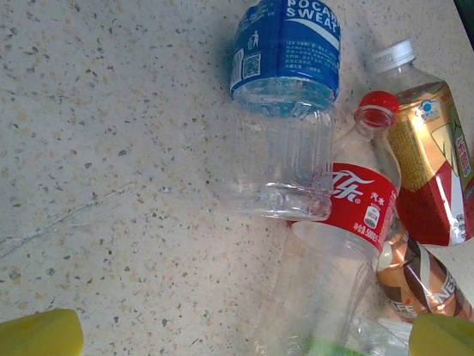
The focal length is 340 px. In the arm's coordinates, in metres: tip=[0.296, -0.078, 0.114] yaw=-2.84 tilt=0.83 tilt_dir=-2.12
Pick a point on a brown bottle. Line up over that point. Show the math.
Brown bottle: at (418, 285)
Going straight down, the gripper lands at: (120, 277)
Error right in the picture: about 0.229 m
Error up in the picture: about -0.025 m
Picture right, in the arm's axes = (cos(yaw), sin(yaw)) = (cos(-2.84), sin(-2.84)) = (-0.955, -0.297)
Picture up, in the arm's axes = (-sin(yaw), cos(yaw)) = (0.297, -0.955)
Move = error right * picture right + error up * picture up = 0.229 * (-0.955, -0.297) + (-0.025) * (0.297, -0.955) = (-0.226, -0.044) m
New position = tip + move = (0.296, -0.078) + (-0.226, -0.044) = (0.070, -0.122) m
Distance to move = sqrt((-0.226)^2 + (-0.044)^2) = 0.230 m
Lined up before the move (within 0.02 m)? 0.230 >= 0.02, so no
